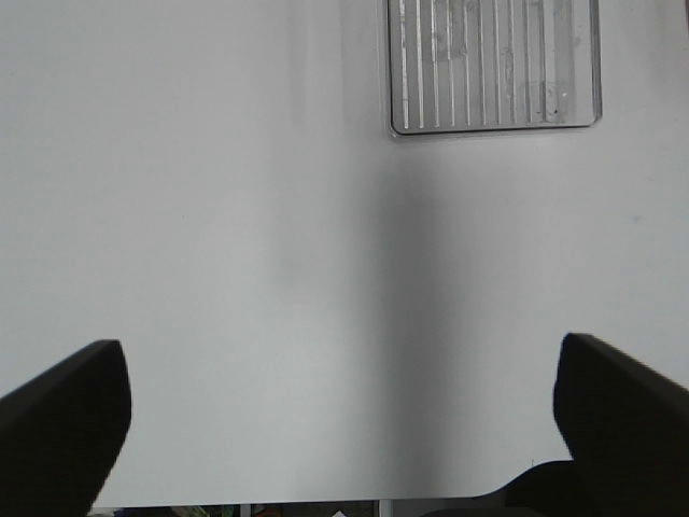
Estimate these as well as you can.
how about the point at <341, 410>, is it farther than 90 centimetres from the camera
No

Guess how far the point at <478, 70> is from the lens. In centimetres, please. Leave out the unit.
38.4

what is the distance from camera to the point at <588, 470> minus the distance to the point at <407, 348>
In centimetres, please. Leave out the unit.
-27.4

